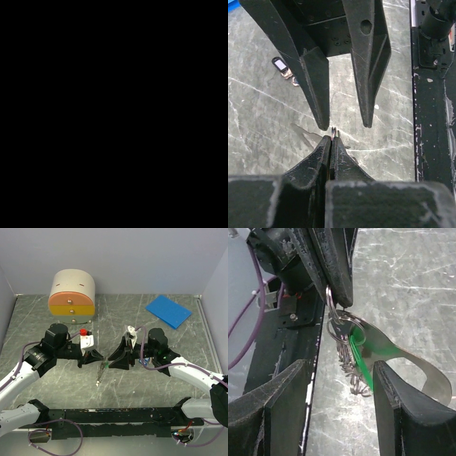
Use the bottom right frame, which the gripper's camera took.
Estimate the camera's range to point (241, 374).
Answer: Depth: 45.5 centimeters.
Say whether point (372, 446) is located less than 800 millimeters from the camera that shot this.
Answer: yes
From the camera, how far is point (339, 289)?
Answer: 12.9 centimeters or so.
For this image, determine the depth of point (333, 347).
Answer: 42.1 centimeters from the camera.
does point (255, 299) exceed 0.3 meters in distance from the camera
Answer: yes
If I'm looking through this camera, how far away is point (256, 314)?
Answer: The camera is 52.4 centimeters from point (256, 314).
